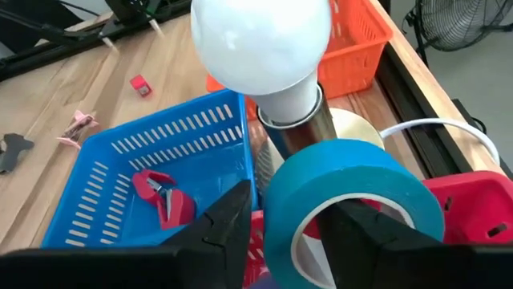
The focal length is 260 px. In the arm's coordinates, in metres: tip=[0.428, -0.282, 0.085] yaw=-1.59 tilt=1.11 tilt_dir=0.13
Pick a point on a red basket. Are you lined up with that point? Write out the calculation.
Red basket: pixel (473, 213)
Going straight down, the gripper lands at: (286, 189)
Error right in the picture ≈ 0.084 m
Error up in the picture ≈ 0.002 m
Picture right, in the arm's axes = (cos(yaw), sin(yaw)) = (cos(-1.59), sin(-1.59)) = (-0.019, -1.000)
Picture up, in the arm's axes = (-sin(yaw), cos(yaw)) = (1.000, -0.019)
Move = error right * picture right + error up * picture up = 0.084 * (-0.019, -1.000) + 0.002 * (1.000, -0.019) = (0.000, -0.084) m
Goal = tip + move = (0.428, -0.282) + (0.000, -0.084) = (0.428, -0.366) m
Distance to move = sqrt(0.000^2 + (-0.084)^2) = 0.084 m
Lined up (within 0.02 m)? 0.084 >= 0.02, so no
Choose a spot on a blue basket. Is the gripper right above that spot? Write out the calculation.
Blue basket: pixel (120, 193)
Going straight down, the gripper lands at: (286, 189)
Error right in the picture ≈ -0.169 m
Error up in the picture ≈ 0.068 m
Picture right, in the arm's axes = (cos(yaw), sin(yaw)) = (cos(-1.59), sin(-1.59)) = (-0.019, -1.000)
Picture up, in the arm's axes = (-sin(yaw), cos(yaw)) = (1.000, -0.019)
Move = error right * picture right + error up * picture up = -0.169 * (-0.019, -1.000) + 0.068 * (1.000, -0.019) = (0.071, 0.168) m
Goal = tip + move = (0.428, -0.282) + (0.071, 0.168) = (0.499, -0.114) m
Distance to move = sqrt(0.071^2 + 0.168^2) = 0.182 m
Lined up (within 0.02 m)? 0.182 >= 0.02, so no
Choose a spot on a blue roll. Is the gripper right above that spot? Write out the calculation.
Blue roll: pixel (352, 193)
Going straight down, the gripper lands at: (286, 189)
Error right in the picture ≈ 0.023 m
Error up in the picture ≈ -0.017 m
Picture right, in the arm's axes = (cos(yaw), sin(yaw)) = (cos(-1.59), sin(-1.59)) = (-0.019, -1.000)
Picture up, in the arm's axes = (-sin(yaw), cos(yaw)) = (1.000, -0.019)
Move = error right * picture right + error up * picture up = 0.023 * (-0.019, -1.000) + (-0.017) * (1.000, -0.019) = (-0.017, -0.023) m
Goal = tip + move = (0.428, -0.282) + (-0.017, -0.023) = (0.411, -0.305) m
Distance to move = sqrt((-0.017)^2 + (-0.023)^2) = 0.029 m
Lined up (within 0.02 m)? 0.029 >= 0.02, so no
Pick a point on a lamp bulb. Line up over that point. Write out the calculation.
Lamp bulb: pixel (260, 40)
Going straight down, the gripper lands at: (286, 189)
Error right in the picture ≈ 0.002 m
Error up in the picture ≈ 0.032 m
Picture right, in the arm's axes = (cos(yaw), sin(yaw)) = (cos(-1.59), sin(-1.59)) = (-0.019, -1.000)
Picture up, in the arm's axes = (-sin(yaw), cos(yaw)) = (1.000, -0.019)
Move = error right * picture right + error up * picture up = 0.002 * (-0.019, -1.000) + 0.032 * (1.000, -0.019) = (0.032, -0.003) m
Goal = tip + move = (0.428, -0.282) + (0.032, -0.003) = (0.460, -0.285) m
Distance to move = sqrt(0.032^2 + (-0.003)^2) = 0.032 m
Lined up to begin with (within 0.02 m)? 0.032 >= 0.02, so no
